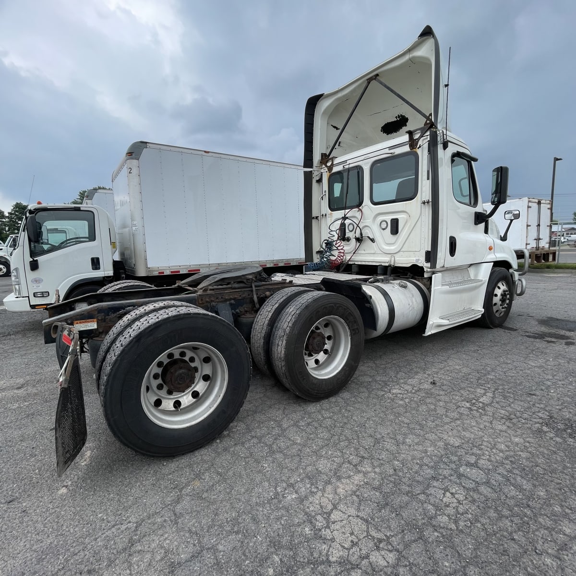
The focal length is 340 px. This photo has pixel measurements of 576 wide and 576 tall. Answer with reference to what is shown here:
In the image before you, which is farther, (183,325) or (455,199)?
(455,199)

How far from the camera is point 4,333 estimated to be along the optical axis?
6316 millimetres

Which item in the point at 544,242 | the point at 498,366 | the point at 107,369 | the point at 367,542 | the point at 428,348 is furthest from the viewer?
the point at 544,242

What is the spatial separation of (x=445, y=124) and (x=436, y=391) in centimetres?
330

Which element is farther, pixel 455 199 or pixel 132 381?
pixel 455 199

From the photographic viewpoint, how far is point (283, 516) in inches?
77.4

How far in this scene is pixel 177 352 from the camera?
8.48ft

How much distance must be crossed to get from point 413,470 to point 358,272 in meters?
3.66

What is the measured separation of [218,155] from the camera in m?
7.19

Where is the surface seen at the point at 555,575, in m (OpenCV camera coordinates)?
(1.26, 1.36, 1.59)

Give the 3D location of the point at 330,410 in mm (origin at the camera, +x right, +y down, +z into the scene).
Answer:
(393, 1148, 3158)

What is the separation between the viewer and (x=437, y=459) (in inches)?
95.7

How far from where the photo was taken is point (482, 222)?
5129 millimetres

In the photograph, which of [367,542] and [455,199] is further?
[455,199]

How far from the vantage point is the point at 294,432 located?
281 cm

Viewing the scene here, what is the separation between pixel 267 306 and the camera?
3.45m

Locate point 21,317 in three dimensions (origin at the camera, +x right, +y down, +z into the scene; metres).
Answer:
(-6.25, 0.68, 7.90)

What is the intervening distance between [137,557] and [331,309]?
2.32 m

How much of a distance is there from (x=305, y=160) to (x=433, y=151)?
7.40ft

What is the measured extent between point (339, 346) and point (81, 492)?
95.4 inches

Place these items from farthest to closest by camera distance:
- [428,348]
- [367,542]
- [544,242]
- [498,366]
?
[544,242] → [428,348] → [498,366] → [367,542]

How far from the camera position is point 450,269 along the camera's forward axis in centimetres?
484

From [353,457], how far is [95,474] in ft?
5.95
